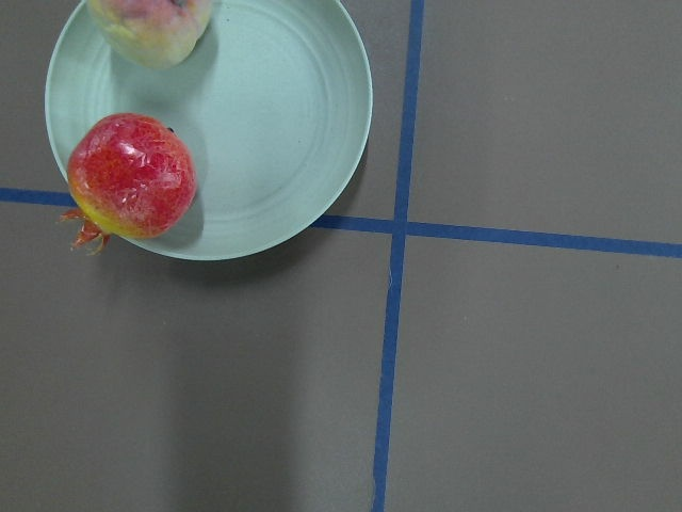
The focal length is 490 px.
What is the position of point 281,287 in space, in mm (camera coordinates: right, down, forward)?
(-45, 25, 372)

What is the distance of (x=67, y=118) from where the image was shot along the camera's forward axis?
353 millimetres

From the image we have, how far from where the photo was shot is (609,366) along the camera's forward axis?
14.65 inches

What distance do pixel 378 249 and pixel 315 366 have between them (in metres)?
0.10

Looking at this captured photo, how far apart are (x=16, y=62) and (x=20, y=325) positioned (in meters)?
0.20

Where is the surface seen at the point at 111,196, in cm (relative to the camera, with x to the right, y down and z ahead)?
(-13.9, -3.5, 29.6)

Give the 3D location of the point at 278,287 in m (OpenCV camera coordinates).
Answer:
(-0.047, 0.025, 0.372)

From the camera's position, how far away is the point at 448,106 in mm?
380

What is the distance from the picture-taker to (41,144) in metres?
0.37

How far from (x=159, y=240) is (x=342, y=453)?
8.11 inches

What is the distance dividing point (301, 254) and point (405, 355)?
0.360 ft

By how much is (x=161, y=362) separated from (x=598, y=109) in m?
0.39

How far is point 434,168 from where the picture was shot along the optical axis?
1.238 ft

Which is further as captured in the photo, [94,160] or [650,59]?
[650,59]

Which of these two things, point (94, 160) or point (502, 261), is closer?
point (94, 160)

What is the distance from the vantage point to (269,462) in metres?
0.36

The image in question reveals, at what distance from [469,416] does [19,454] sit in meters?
0.34

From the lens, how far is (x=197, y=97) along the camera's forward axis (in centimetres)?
37.2

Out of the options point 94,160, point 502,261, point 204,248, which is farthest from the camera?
point 502,261

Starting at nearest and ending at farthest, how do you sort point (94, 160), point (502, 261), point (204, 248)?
point (94, 160), point (204, 248), point (502, 261)

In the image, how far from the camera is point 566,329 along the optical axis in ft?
1.22

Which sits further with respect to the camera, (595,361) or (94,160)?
(595,361)

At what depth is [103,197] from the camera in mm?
296
